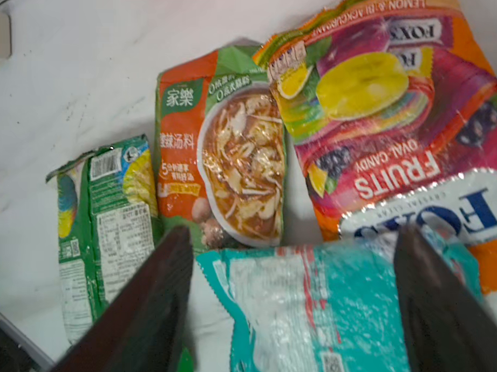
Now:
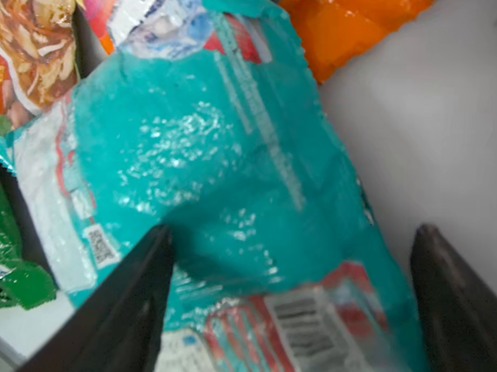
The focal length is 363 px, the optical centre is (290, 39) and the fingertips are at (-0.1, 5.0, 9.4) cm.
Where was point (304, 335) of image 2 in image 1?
out of view
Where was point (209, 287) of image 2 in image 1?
out of view
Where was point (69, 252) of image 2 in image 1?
[302, 363]
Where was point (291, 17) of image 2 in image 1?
[477, 261]
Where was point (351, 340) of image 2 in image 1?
out of view
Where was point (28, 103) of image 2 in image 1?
[226, 224]
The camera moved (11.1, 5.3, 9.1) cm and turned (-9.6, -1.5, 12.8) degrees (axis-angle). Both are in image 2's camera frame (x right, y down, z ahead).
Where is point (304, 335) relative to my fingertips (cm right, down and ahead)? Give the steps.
Same point in image 1: out of view, so can't triangulate
Estimated depth ≈ 8.1 cm
Right of the camera ≈ 0.3 cm
Down from the camera ≈ 6.2 cm
From the fingertips = (right, down, depth) − fingertips = (0.3, 6.2, 8.1) − (-0.1, 5.0, 9.4) = (0.4, 1.2, -1.3) cm
Between the fingers? yes
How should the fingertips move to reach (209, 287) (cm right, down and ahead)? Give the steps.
Same point in image 1: out of view, so can't triangulate
Estimated depth ≈ 8.8 cm
Right of the camera ≈ -2.0 cm
Down from the camera ≈ 5.6 cm
From the fingertips = (right, down, depth) − fingertips = (-2.0, 5.6, 8.8) − (-0.1, 5.0, 9.4) = (-1.9, 0.6, -0.6) cm
Between the fingers? yes
